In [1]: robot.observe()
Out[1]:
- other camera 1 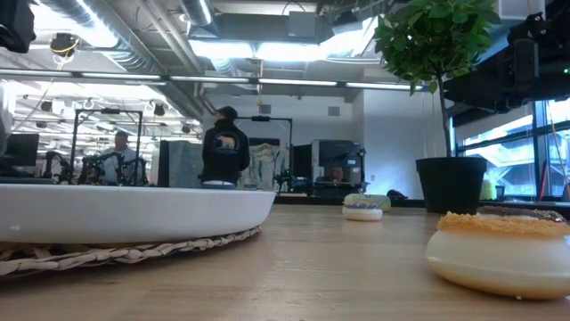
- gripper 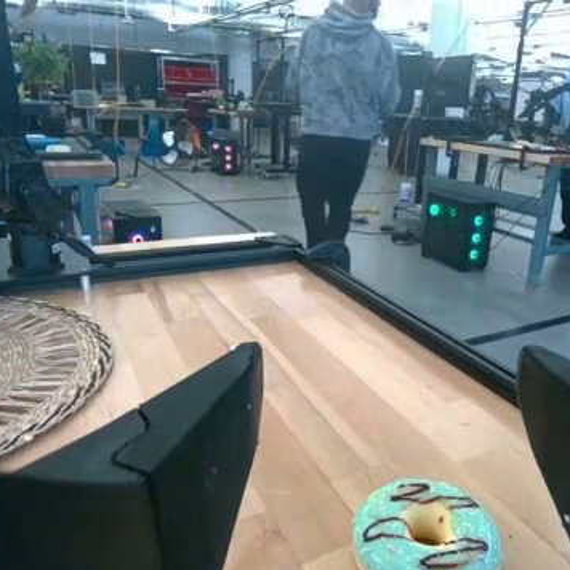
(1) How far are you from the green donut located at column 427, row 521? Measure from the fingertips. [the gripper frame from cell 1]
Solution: About 222 mm from the green donut located at column 427, row 521.
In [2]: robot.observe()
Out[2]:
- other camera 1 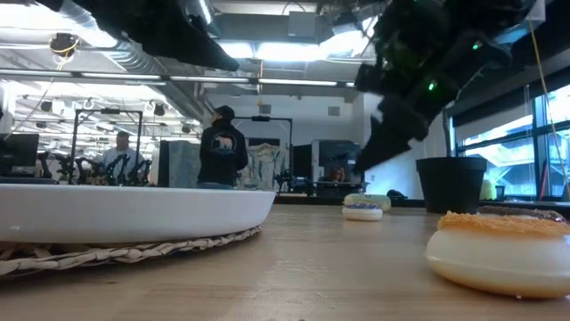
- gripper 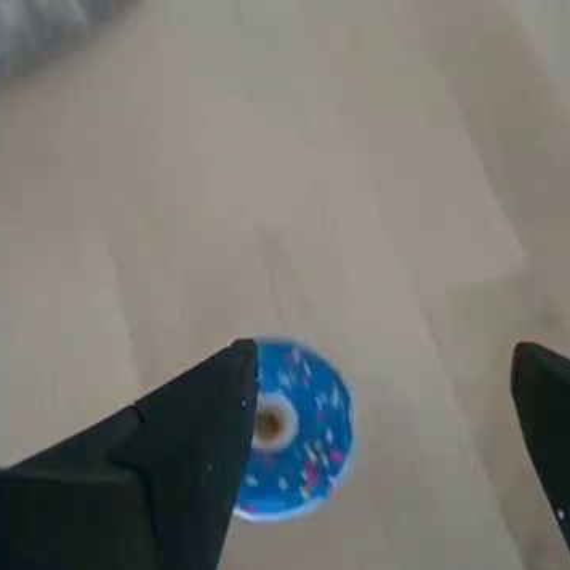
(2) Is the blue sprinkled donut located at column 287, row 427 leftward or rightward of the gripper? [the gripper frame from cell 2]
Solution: Left, judging by the image.
